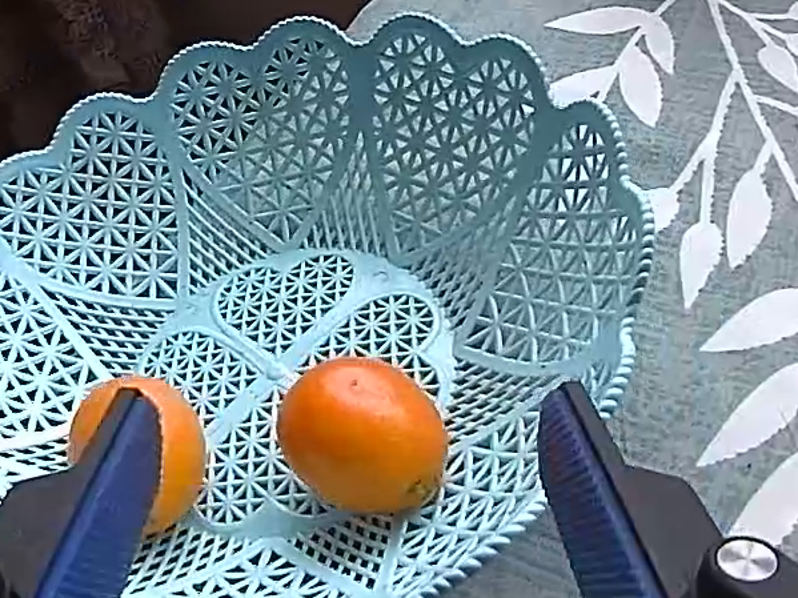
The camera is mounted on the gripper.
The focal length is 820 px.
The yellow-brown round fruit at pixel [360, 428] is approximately 4.0 cm in width.
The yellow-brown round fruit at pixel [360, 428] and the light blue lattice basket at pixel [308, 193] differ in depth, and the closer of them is the yellow-brown round fruit.
